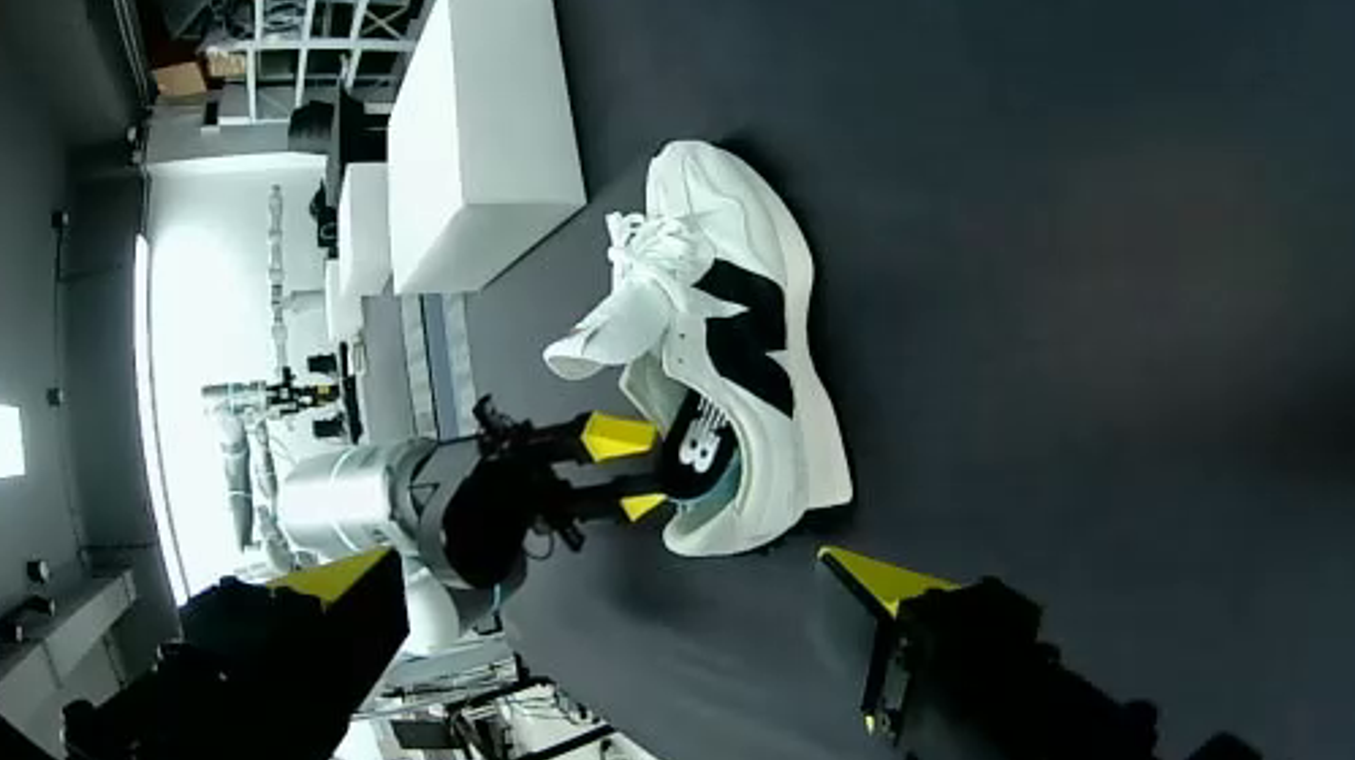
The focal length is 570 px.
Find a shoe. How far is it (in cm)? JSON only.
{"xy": [699, 321], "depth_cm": 33.9}
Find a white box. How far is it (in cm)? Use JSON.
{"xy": [481, 137], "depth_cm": 53.9}
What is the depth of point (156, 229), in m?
3.722
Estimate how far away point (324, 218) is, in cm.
369.9
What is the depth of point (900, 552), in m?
0.314
